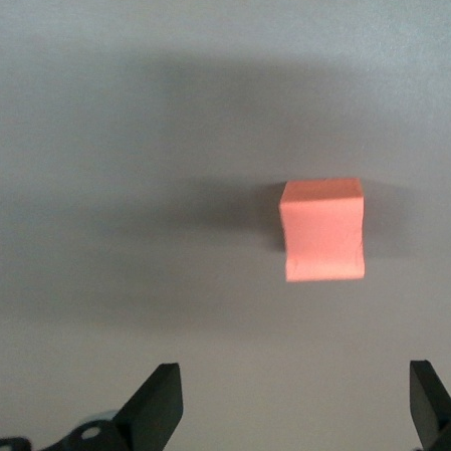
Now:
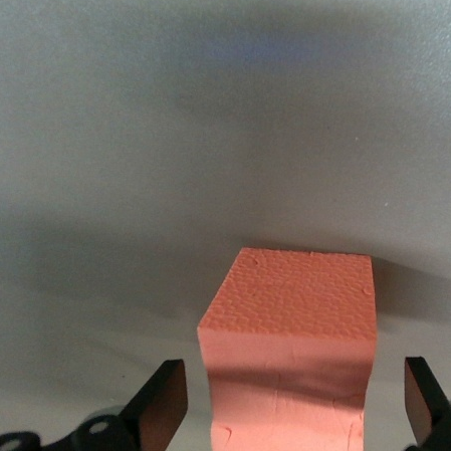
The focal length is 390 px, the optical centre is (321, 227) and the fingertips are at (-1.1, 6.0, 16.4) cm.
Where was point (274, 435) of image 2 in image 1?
[317, 263]
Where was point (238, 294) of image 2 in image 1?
[293, 194]
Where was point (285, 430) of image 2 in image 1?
[323, 259]
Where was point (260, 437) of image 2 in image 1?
[311, 266]
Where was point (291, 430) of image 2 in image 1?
[326, 259]
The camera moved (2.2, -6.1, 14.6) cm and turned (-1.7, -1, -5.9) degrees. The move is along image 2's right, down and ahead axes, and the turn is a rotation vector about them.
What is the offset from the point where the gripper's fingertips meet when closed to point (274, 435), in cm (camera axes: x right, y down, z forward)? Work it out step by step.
In image 1: (317, 263)
Lens distortion: small
Without the rotation = (317, 263) rotated by (1.7, 1, 5.9) degrees = (321, 251)
Shift in y = 251 − 435 = -184 px
Pixels from centre = 251 − 227 = 24 px
Depth = (focal length × move down − pixels from centre × move ahead) ÷ shift = (390 × (-6.1) − 24 × 14.6) ÷ (-184) = (-2379 − 350.4) ÷ (-184) = -2729.4 ÷ (-184) = 14.8 cm
Right of the camera = (x − centre x) × depth ÷ focal length = (274 − 321) × 14.8 ÷ 390 = -1.8 cm
Down from the camera = (y − centre y) × depth ÷ focal length = (435 − 227) × 14.8 ÷ 390 = 7.9 cm
Offset = (right, down, depth) − fingertips = (-1.8, 7.9, 14.8) − (-1.1, 6.0, 16.4) = (-0.7, 1.9, -1.6) cm
If I closed now, would that point be between the fingertips? maybe
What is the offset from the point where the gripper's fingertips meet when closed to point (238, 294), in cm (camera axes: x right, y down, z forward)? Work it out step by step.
In image 1: (293, 194)
Lens distortion: small
Without the rotation = (293, 194) rotated by (1.7, 1, 5.9) degrees = (304, 180)
Shift in y = 180 − 294 = -114 px
Pixels from centre = 180 − 227 = -47 px
Depth = (focal length × move down − pixels from centre × move ahead) ÷ shift = (390 × (-6.1) − (-47) × 14.6) ÷ (-114) = (-2379 − (-686.2)) ÷ (-114) = -1692.8 ÷ (-114) = 14.8 cm
Right of the camera = (x − centre x) × depth ÷ focal length = (238 − 321) × 14.8 ÷ 390 = -3.1 cm
Down from the camera = (y − centre y) × depth ÷ focal length = (294 − 227) × 14.8 ÷ 390 = 2.5 cm
Offset = (right, down, depth) − fingertips = (-3.1, 2.5, 14.8) − (-1.1, 6.0, 16.4) = (-2.0, -3.5, -1.6) cm
If I closed now, would that point be between the fingertips? no
